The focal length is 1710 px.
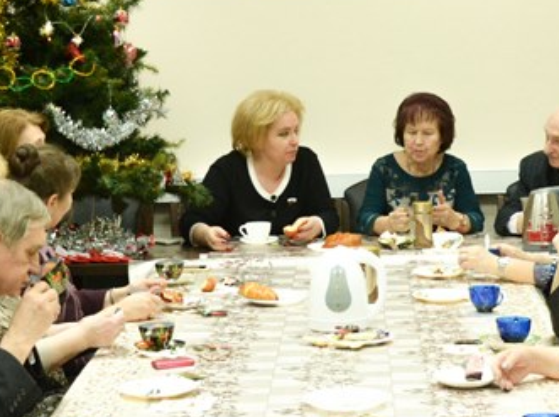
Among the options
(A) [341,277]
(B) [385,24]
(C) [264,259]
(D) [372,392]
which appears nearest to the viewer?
(D) [372,392]

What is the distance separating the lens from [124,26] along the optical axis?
735 centimetres

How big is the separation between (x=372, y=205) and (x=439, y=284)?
66.4 inches

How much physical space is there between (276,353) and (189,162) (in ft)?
14.1

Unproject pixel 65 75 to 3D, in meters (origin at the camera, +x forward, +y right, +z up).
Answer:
(7.21, -0.89, 0.55)

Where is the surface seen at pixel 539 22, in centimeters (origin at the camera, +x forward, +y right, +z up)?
(851, 130, 93)

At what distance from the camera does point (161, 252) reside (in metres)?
6.84

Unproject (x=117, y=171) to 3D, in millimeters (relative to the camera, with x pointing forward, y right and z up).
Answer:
(7146, -669, 153)

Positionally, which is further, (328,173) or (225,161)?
(328,173)

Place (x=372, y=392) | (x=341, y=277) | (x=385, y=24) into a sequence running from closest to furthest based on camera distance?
(x=372, y=392) → (x=341, y=277) → (x=385, y=24)

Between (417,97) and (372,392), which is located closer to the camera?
(372,392)

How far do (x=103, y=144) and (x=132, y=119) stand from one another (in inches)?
6.9

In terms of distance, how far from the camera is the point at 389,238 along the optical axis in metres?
6.40

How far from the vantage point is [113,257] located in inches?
246

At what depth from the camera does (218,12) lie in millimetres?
8574

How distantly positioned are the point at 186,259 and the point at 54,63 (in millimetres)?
1354

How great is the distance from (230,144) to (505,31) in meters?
1.49

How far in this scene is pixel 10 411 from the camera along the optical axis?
383 cm

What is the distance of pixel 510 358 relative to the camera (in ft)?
12.4

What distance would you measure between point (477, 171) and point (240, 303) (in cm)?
352

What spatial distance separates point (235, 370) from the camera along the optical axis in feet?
13.6

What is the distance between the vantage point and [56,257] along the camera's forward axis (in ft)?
18.2
